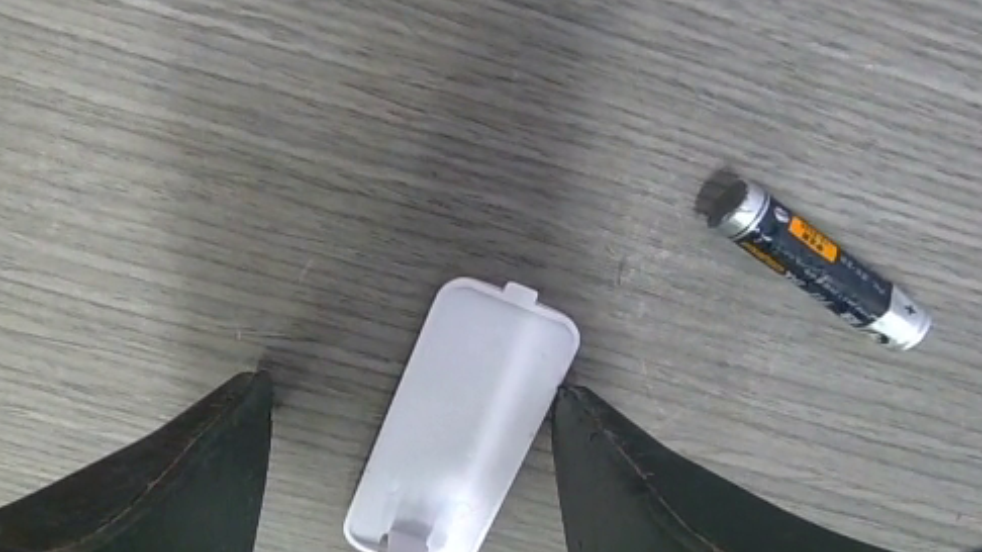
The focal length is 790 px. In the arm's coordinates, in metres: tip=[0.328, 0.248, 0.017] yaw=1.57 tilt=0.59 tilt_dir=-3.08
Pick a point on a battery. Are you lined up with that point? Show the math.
Battery: at (787, 241)
Going straight down, the gripper lands at: (408, 395)
Offset right in the picture ≈ 0.063 m
Offset up in the picture ≈ 0.033 m
Picture right, in the arm's axes = (cos(yaw), sin(yaw)) = (cos(1.57), sin(1.57)) = (0.001, 1.000)
Picture up, in the arm's axes = (-sin(yaw), cos(yaw)) = (-1.000, 0.001)
Move = offset right × picture right + offset up × picture up = 0.063 × (0.001, 1.000) + 0.033 × (-1.000, 0.001) = (-0.033, 0.063) m
New position = tip + move = (0.328, 0.248) + (-0.033, 0.063) = (0.295, 0.311) m
Length of the move = √((-0.033)² + 0.063²) = 0.071 m
Lined up (within 0.02 m)? 0.071 ≥ 0.02, so no
